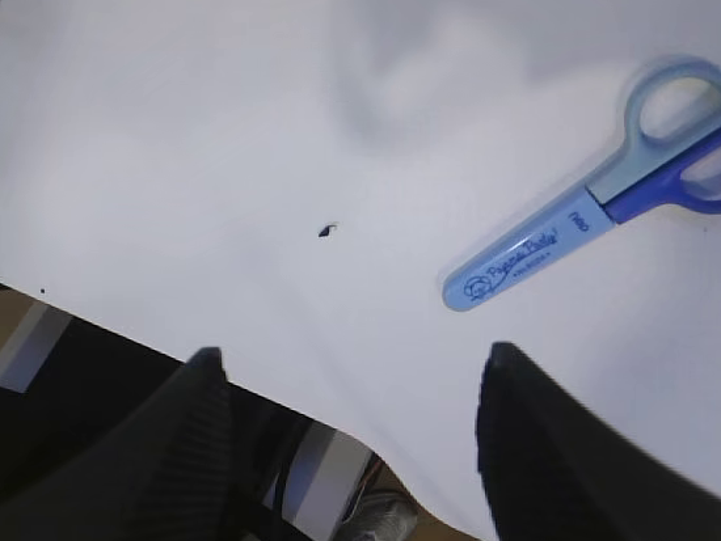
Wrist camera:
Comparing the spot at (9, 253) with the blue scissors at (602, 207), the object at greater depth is the spot at (9, 253).
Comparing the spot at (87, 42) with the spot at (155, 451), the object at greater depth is the spot at (87, 42).
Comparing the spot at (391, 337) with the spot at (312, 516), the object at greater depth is the spot at (312, 516).
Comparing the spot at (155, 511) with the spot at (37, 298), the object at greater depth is the spot at (37, 298).
